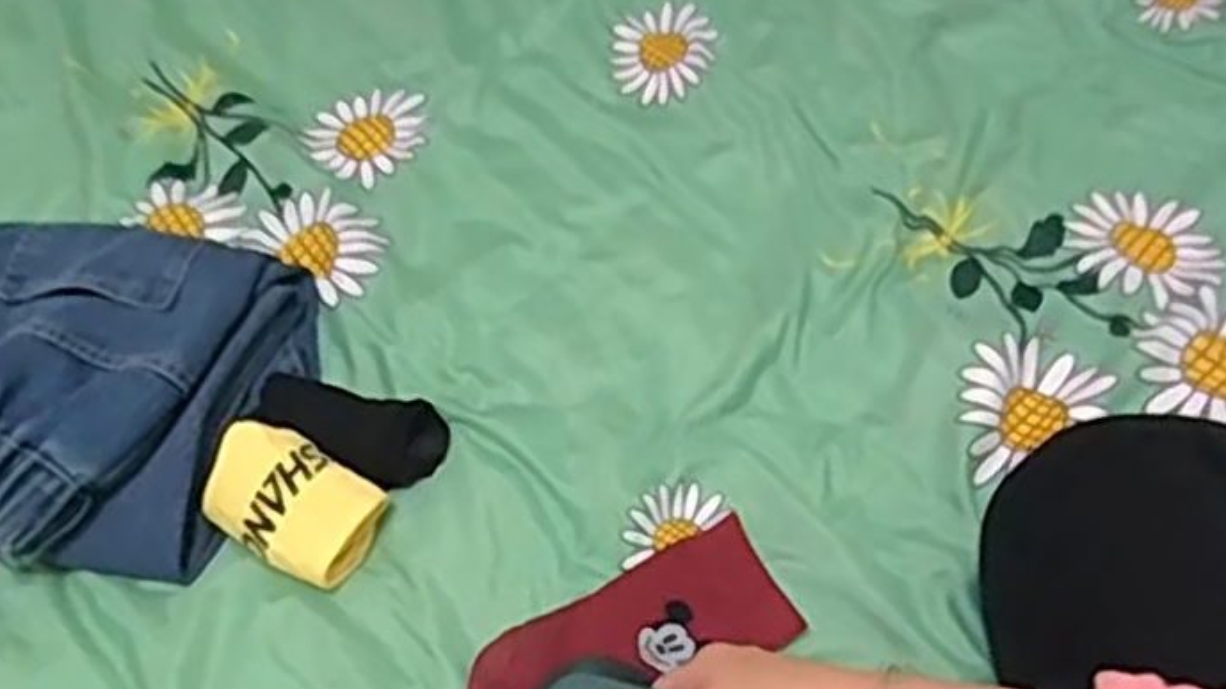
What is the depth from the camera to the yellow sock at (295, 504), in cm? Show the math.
Edges: (216, 451), (368, 553)
Real span across the line of sight ≈ 9.8 cm
Span in the image = √((368 - 216)² + (553 - 451)²) = 183 px
Focal length ≈ 1190 px
Distance from the camera = focal length × real span / span in the image = 1190 × 9.8 / 183 = 63.7 cm
